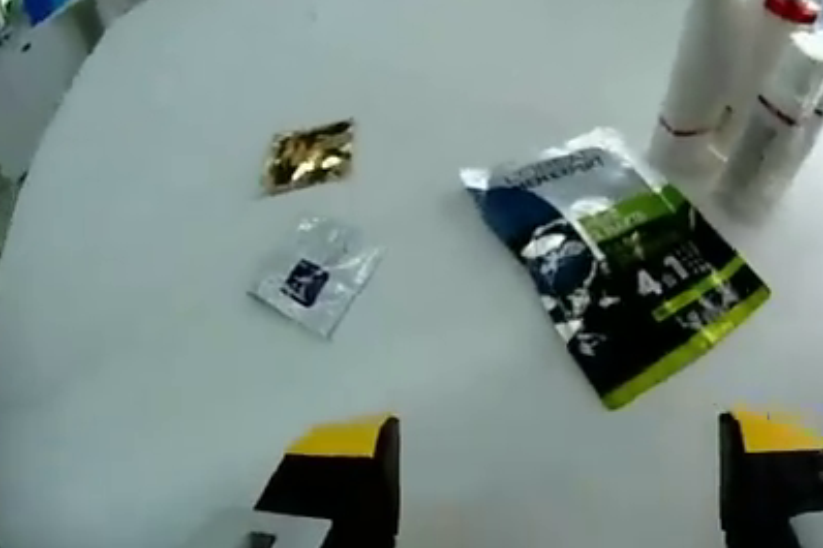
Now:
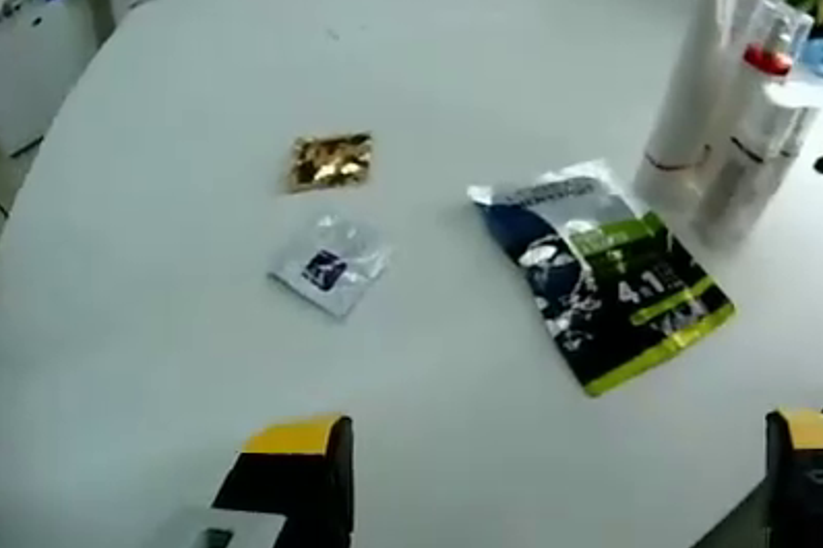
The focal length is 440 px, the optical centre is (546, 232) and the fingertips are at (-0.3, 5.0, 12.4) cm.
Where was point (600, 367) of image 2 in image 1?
[621, 374]
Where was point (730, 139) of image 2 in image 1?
[757, 98]
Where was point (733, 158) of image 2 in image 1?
[758, 119]
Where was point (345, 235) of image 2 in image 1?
[327, 240]
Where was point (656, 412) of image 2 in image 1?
[687, 417]
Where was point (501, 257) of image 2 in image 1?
[502, 250]
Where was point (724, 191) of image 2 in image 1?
[751, 156]
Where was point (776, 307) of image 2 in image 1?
[813, 284]
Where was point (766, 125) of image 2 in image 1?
[799, 81]
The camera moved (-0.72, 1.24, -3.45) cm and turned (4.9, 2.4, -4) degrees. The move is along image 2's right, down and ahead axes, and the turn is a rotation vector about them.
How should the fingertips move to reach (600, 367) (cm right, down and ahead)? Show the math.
Match in image 1: (621, 374)
Lens distortion: small
With the camera's turn undone = (621, 374) rotated by (-4.9, -2.4, 4) degrees = (593, 420)
Shift in y = 420 - 367 = 53 px
Pixels from centre = 420 - 232 = 188 px
Depth = (focal length · move down - pixels from centre · move ahead) / shift = (440 · 1.24 - 188 · (-3.45)) / 53 = (545.6 - (-648.6)) / 53 = 1194.2 / 53 = 22.5 cm
Right of the camera ≈ 2.9 cm
Down from the camera ≈ 7.2 cm
From the fingertips = (right, down, depth) - fingertips = (2.9, 7.2, 22.5) - (-0.3, 5.0, 12.4) = (3.2, 2.2, 10.1) cm
Between the fingers? no
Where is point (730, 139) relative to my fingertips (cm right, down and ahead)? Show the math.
Match in image 1: (757, 98)
Lens distortion: too large to triangulate
Depth by eye ≈ 25.7 cm
Right of the camera ≈ 11.7 cm
Down from the camera ≈ -5.9 cm
From the fingertips = (right, down, depth) - fingertips = (11.7, -5.9, 25.7) - (-0.3, 5.0, 12.4) = (12.0, -10.9, 13.3) cm
Between the fingers? no
